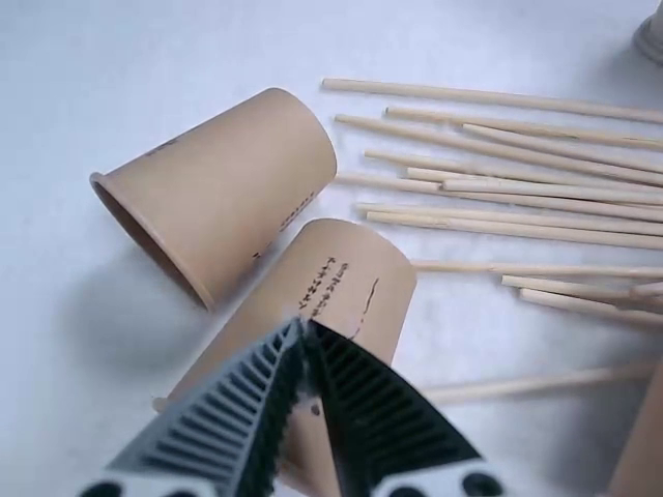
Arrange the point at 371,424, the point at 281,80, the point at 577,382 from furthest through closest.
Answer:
the point at 281,80
the point at 577,382
the point at 371,424

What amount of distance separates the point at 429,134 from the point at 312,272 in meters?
0.11

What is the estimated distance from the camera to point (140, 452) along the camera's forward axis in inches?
3.41

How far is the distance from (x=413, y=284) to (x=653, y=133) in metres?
0.14

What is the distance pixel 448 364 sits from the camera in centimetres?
18.7

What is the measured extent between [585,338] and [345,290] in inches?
4.18

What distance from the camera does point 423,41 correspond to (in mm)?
247

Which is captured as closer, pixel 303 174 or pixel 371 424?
pixel 371 424

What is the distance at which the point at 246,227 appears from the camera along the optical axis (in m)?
0.17

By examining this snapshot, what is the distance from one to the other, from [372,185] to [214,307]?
91 mm

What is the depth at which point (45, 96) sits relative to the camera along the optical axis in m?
0.26

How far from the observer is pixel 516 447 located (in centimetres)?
17.5

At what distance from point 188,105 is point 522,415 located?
214 millimetres

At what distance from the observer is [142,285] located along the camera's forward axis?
0.21m

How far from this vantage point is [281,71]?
9.88 inches

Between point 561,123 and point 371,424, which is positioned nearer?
point 371,424

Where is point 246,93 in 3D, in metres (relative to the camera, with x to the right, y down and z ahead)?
(-0.039, -0.078, 0.248)

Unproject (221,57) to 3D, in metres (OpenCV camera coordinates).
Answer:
(-0.055, -0.101, 0.259)

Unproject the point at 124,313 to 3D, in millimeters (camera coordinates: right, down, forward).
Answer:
(-87, 32, 211)

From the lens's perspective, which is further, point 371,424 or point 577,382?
point 577,382

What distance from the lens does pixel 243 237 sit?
0.576 ft

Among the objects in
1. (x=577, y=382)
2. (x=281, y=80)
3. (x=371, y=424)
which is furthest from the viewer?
(x=281, y=80)

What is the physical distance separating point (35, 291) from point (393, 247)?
169mm
